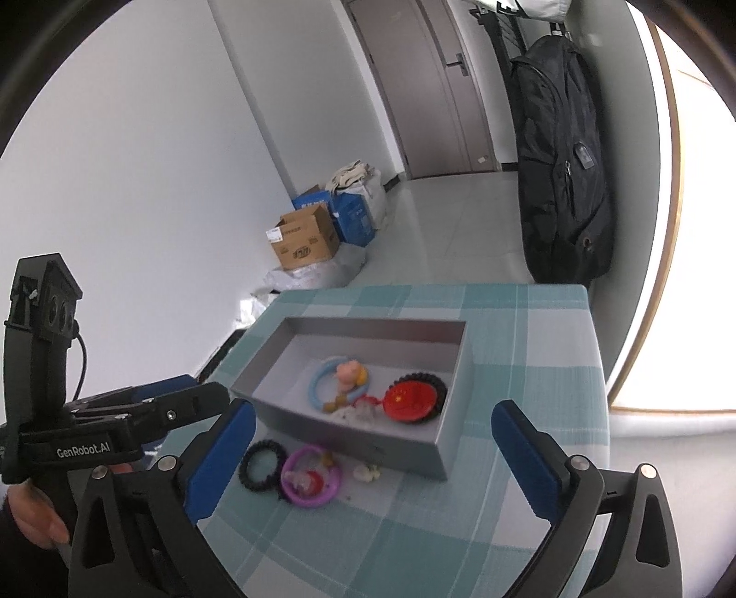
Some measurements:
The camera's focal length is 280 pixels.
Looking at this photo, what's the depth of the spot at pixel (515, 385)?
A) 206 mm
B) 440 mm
A) 206 mm
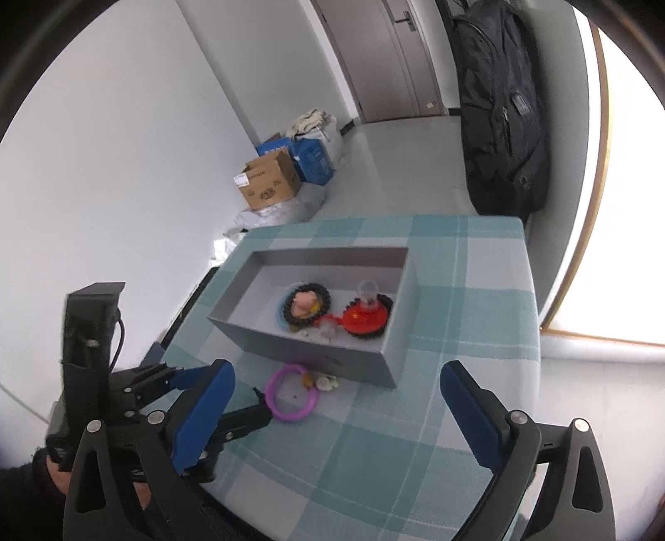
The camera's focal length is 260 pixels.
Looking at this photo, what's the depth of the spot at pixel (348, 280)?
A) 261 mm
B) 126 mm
A) 261 mm
